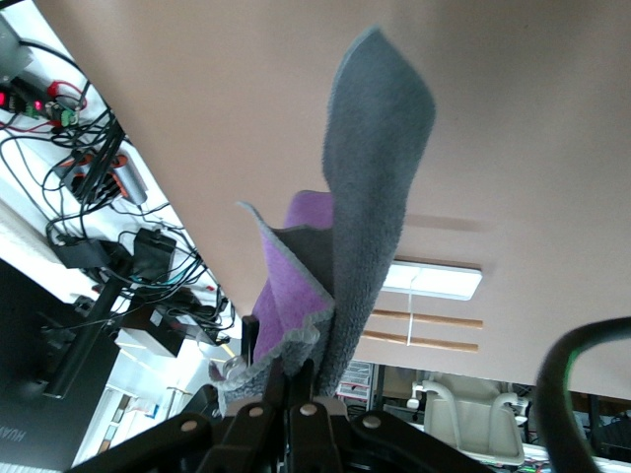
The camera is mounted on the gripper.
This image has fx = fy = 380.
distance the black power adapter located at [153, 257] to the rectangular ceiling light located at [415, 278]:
56.1 cm
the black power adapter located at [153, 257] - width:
8.7 cm
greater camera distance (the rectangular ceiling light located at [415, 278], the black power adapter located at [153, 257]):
the black power adapter
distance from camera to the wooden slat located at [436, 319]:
76.4 cm
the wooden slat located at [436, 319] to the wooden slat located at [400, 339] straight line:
11.7 cm
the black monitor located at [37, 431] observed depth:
84.0 cm
